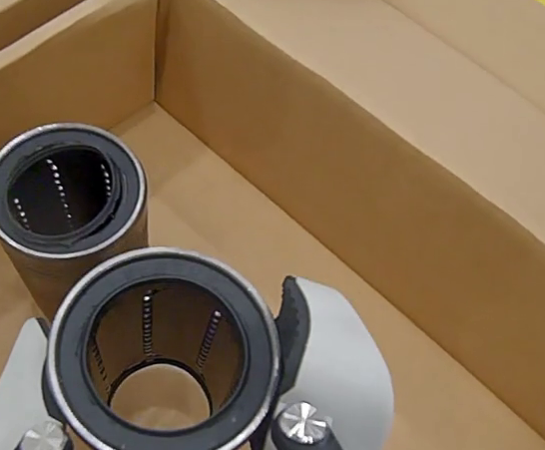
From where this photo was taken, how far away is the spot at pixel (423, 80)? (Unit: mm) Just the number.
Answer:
281
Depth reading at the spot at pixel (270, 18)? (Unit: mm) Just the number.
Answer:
216
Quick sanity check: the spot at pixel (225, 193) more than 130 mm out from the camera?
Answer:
Yes.
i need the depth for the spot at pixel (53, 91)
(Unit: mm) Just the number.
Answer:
202
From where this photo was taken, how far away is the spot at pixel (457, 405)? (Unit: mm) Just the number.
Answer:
209
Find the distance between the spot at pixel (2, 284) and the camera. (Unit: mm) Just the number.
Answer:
194
